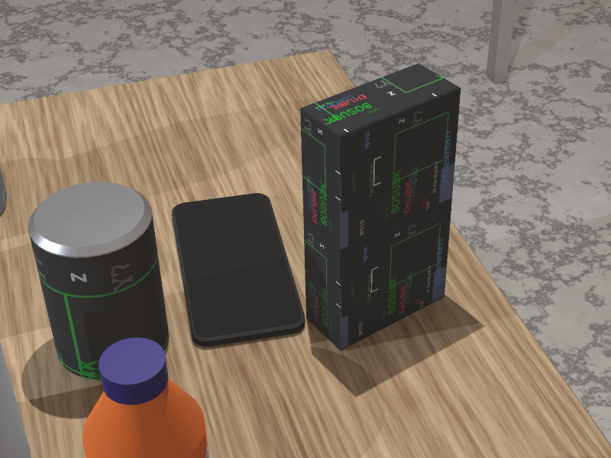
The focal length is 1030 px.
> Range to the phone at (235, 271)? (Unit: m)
Approximately 0.735 metres
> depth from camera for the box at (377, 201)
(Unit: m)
Approximately 0.626 metres
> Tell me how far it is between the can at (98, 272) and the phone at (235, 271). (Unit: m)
Approximately 0.149 metres
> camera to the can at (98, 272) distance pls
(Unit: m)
Approximately 0.604 metres
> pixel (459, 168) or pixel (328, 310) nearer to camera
Pixel (328, 310)
